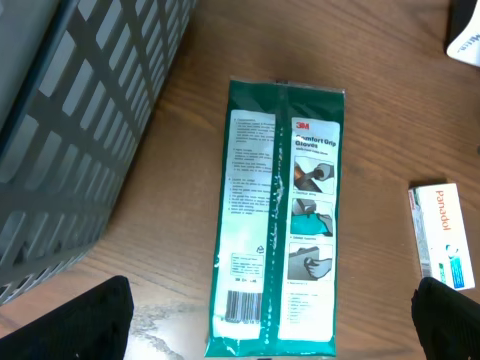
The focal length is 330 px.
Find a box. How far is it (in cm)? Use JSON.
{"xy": [440, 231], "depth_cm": 37.2}
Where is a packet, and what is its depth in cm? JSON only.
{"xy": [273, 295], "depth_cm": 33.5}
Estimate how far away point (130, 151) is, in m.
0.291
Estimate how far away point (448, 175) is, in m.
0.413
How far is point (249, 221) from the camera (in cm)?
34.4
